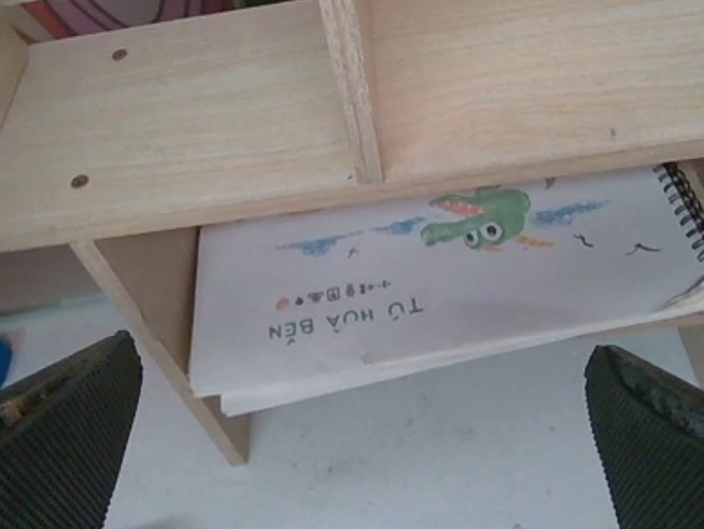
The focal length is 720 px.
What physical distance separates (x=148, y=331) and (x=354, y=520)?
0.630 feet

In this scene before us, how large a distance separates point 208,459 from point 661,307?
1.037 feet

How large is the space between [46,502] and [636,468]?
0.315 ft

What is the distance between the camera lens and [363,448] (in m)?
0.486

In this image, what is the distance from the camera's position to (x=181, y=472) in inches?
19.59

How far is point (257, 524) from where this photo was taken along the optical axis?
0.465 metres

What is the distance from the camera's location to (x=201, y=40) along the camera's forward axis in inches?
14.80

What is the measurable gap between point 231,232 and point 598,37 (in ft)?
0.769

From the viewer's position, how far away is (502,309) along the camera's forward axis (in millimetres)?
373

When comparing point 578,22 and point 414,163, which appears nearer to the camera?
point 414,163

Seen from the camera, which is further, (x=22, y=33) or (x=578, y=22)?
(x=22, y=33)

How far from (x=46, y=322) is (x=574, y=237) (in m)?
0.440

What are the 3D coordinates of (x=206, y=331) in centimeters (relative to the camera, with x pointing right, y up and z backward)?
(-8.1, -3.7, -39.9)

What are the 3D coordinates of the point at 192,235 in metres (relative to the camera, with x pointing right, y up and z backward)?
(-0.097, 0.018, -0.440)

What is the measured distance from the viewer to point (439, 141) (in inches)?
11.67

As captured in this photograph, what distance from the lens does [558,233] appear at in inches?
15.51

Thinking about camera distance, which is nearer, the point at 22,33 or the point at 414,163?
the point at 414,163

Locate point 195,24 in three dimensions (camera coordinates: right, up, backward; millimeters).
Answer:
(-84, 129, -387)

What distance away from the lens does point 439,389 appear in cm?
50.5

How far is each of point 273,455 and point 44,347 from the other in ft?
0.747

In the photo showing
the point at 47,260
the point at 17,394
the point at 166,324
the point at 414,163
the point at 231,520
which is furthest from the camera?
the point at 47,260

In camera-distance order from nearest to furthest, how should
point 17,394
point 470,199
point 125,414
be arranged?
point 17,394, point 125,414, point 470,199

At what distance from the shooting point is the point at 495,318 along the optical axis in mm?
371
